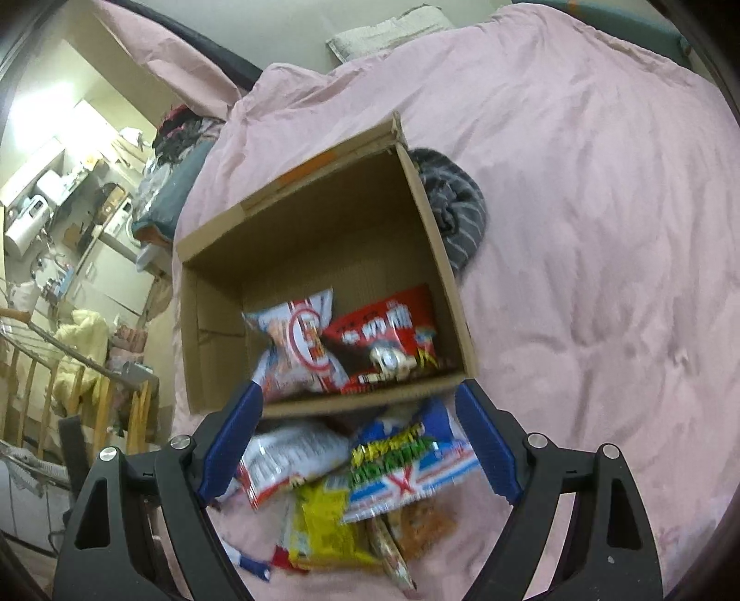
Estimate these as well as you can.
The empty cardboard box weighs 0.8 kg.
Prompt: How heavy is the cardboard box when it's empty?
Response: 0.8 kg

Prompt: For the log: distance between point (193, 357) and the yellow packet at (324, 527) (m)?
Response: 0.223

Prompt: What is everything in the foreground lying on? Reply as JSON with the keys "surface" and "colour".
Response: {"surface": "fabric sheet", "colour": "pink"}

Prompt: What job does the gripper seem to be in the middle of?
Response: Moving packets into or out of a box

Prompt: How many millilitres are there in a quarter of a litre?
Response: 250 millilitres

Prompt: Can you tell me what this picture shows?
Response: A black gripper with blue pads reaches over several colourful packets beside an open cardboard box, with two more packets inside it, on a pink sheet.

